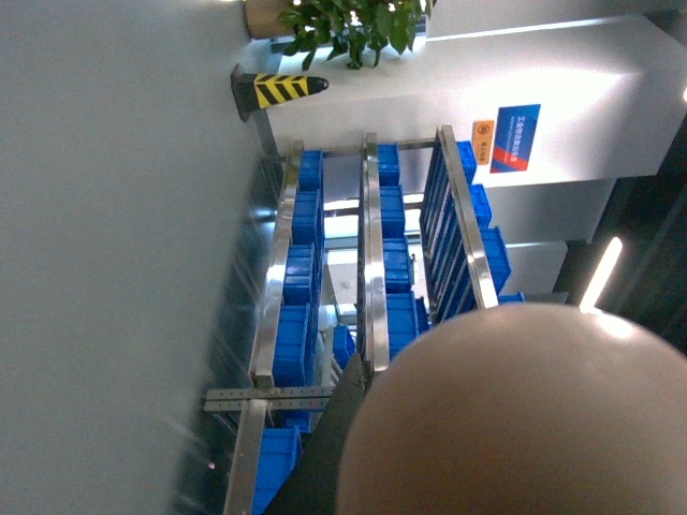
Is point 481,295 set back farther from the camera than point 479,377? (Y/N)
Y

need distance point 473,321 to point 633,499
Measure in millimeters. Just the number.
38

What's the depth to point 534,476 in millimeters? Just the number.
64

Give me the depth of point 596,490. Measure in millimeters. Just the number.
63

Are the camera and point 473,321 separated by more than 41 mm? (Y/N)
Y

